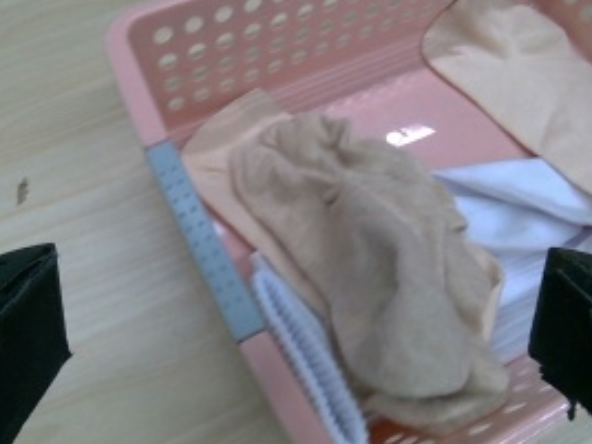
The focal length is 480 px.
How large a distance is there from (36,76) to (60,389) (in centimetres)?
18.6

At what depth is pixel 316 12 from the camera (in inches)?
9.97

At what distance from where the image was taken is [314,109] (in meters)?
0.288

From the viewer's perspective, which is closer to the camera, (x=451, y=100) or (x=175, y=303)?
(x=175, y=303)

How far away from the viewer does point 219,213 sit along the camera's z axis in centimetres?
24.9

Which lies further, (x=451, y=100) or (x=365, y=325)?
(x=451, y=100)

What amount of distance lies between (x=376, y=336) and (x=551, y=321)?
4.26 inches

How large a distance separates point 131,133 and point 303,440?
200 mm

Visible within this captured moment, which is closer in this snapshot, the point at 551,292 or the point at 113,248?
the point at 551,292

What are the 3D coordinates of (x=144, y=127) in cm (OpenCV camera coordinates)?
(-5.7, -3.6, 17.8)

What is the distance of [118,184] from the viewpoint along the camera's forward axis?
0.258 m

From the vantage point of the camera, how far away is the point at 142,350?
0.226m

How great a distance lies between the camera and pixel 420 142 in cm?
28.8

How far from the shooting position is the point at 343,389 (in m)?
0.159

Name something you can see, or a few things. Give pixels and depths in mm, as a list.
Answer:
- white cloth (548, 213): 241 mm
- crumpled tan sock (376, 263): 208 mm
- flatter peach sock (557, 104): 304 mm

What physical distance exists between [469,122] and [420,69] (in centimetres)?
4.5

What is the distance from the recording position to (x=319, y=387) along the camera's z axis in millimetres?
157

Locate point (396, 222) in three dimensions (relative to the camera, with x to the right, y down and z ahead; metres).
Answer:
(0.043, 0.000, 0.212)
